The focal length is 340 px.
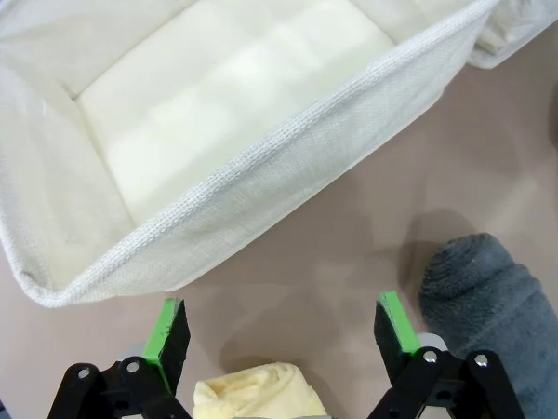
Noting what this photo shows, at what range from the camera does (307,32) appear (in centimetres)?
25.8

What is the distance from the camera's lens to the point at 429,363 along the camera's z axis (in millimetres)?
86

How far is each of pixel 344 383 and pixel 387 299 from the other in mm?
141

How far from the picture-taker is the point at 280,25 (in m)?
0.262

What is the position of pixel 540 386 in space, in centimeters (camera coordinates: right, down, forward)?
(17.0, 11.5, 14.8)

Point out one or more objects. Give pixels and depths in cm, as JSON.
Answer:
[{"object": "grey towel", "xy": [497, 303], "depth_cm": 16.0}, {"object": "yellow towel", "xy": [253, 394], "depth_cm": 20.4}]

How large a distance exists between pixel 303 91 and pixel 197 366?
232mm

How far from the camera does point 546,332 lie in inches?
6.01

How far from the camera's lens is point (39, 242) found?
0.143 m

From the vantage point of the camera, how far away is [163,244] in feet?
0.416

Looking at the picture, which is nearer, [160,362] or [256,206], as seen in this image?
[160,362]

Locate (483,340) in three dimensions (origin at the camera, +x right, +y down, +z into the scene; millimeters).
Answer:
(120, 77, 163)

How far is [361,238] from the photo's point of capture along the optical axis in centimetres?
24.0

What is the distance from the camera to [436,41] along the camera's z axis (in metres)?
0.110

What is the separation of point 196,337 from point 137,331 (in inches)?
2.11

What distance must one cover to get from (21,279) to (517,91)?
0.377 m

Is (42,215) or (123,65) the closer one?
(42,215)

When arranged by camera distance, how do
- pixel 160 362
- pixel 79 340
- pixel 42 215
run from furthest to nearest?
pixel 79 340
pixel 42 215
pixel 160 362
